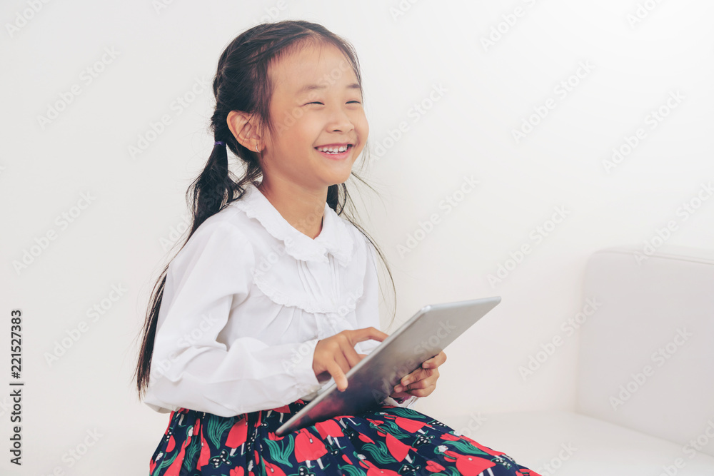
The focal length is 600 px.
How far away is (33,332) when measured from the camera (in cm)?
118

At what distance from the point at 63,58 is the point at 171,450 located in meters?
0.76

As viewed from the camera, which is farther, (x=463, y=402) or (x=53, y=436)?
(x=463, y=402)

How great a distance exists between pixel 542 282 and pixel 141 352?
907 mm

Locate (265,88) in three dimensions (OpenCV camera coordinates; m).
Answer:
(-0.14, -0.23, 0.94)

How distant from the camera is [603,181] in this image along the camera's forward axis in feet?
4.66

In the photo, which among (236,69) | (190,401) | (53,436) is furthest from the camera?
(53,436)

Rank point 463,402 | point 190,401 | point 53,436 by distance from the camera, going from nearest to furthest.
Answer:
point 190,401, point 53,436, point 463,402

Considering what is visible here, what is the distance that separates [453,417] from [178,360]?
82cm

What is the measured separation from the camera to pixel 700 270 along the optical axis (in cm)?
119

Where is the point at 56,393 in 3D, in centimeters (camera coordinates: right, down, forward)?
(-60, 31, 120)

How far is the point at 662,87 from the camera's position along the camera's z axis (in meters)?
1.42

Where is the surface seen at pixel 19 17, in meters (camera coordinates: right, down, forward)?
(-0.62, -0.41, 1.12)

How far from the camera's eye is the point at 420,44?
4.28 feet

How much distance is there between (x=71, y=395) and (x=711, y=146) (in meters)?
1.52

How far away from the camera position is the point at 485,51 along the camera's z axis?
1.34 metres

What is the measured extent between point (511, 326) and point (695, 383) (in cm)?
39

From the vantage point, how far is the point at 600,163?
4.65 feet

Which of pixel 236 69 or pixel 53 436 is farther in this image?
pixel 53 436

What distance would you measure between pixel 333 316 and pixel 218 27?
65cm

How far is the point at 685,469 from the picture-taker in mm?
1090

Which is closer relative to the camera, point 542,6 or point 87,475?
point 87,475

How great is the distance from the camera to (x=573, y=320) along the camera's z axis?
1.44m
